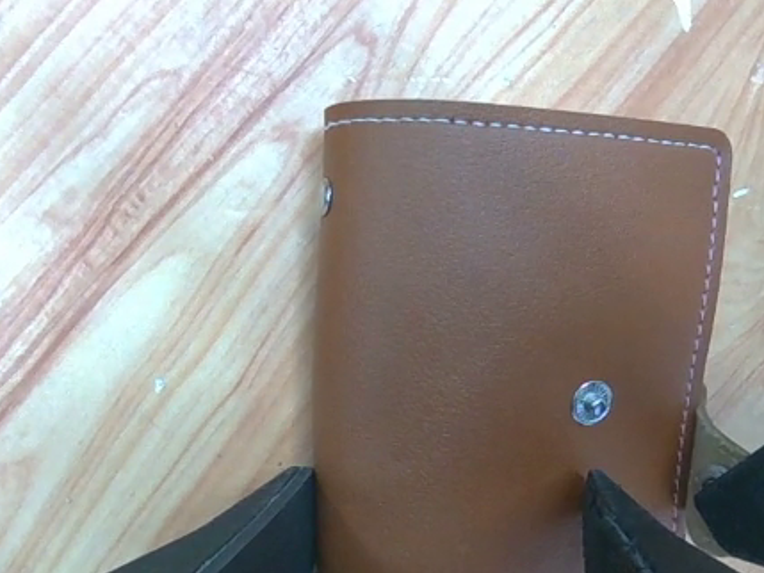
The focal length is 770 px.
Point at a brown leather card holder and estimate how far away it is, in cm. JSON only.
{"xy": [519, 266], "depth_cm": 14.0}
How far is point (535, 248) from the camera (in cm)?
14.0
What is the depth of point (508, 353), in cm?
14.3
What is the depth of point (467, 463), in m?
0.14
